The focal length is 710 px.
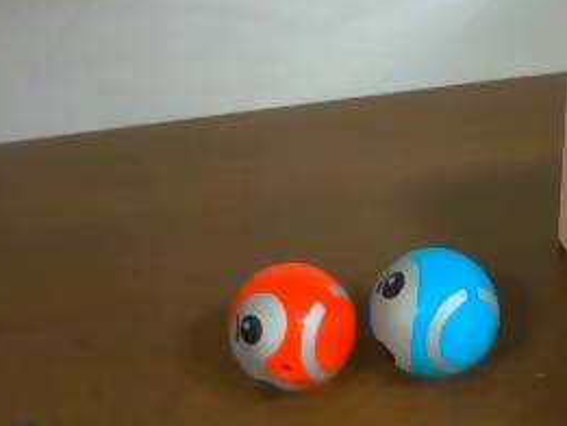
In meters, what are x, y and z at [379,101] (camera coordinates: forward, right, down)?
(0.612, 0.085, -0.098)

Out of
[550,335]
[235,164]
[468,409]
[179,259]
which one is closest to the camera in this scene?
[468,409]

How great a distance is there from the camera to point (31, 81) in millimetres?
625

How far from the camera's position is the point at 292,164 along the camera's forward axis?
1.761 ft

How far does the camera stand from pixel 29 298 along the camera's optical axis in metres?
0.442

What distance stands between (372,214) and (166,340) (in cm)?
15.4

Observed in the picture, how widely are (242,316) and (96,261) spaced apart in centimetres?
17.9

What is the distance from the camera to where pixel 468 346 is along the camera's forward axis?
29.7 centimetres

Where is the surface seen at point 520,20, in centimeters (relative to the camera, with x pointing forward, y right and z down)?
(58.4, 20.4, -16.6)

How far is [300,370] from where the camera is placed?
1.012 feet

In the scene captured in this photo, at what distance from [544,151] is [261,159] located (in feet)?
0.698

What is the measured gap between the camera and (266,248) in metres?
0.445

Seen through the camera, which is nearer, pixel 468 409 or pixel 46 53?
pixel 468 409

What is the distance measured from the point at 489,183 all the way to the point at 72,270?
27.4 cm

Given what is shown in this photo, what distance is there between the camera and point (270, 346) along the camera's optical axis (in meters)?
0.306

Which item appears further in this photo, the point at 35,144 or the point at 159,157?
the point at 35,144

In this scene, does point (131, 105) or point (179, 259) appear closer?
point (179, 259)

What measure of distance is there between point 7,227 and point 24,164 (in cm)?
10.0

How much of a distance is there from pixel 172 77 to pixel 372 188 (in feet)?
0.734

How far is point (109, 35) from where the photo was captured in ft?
1.977

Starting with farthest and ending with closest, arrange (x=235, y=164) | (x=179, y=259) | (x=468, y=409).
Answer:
(x=235, y=164), (x=179, y=259), (x=468, y=409)

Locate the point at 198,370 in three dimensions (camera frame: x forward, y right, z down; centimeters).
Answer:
(36.4, -4.1, 7.9)

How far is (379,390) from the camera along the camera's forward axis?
0.329 metres
